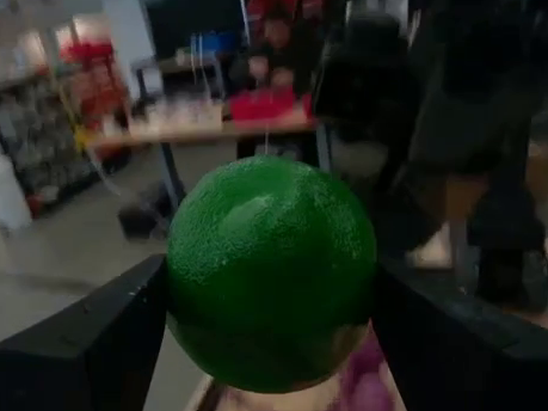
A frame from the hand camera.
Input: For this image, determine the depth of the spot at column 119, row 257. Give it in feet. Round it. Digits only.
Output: 9
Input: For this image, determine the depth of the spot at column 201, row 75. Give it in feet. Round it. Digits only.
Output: 14
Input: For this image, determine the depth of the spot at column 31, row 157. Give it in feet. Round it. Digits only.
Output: 12
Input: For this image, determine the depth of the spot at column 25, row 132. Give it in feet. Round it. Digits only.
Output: 12
